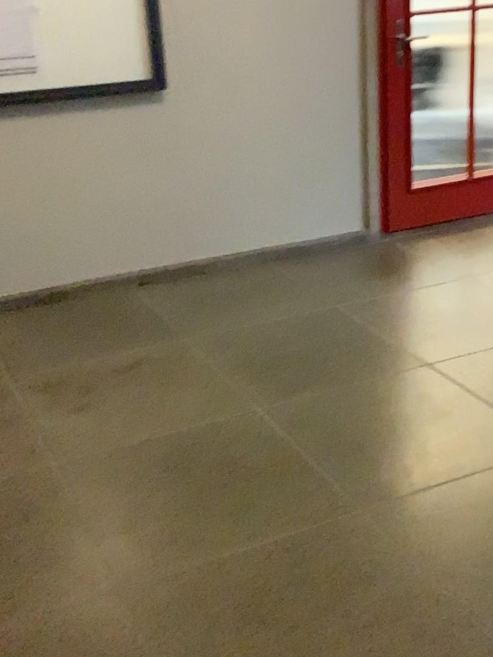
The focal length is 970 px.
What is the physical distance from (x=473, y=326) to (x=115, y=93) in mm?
1792

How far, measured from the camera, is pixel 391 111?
469 centimetres

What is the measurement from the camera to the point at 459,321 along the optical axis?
3.83 meters

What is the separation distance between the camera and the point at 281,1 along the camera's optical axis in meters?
4.31

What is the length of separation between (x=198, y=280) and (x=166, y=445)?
4.84 ft

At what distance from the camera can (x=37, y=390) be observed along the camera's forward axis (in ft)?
11.4

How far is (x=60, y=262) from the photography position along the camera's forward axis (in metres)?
4.31

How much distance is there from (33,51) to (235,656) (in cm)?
270

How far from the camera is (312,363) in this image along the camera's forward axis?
357 cm

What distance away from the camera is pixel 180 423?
3209 millimetres

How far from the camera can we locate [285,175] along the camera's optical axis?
15.1 feet

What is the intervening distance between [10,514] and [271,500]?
715 mm

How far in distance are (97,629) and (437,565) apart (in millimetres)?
822

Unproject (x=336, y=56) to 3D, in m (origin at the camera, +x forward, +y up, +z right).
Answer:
(4.51, 1.29, 0.42)

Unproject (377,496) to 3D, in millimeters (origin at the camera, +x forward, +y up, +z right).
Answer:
(2738, -467, 366)

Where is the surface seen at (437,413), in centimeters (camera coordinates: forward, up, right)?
(316, -28, 62)

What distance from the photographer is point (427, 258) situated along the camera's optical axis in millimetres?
4594
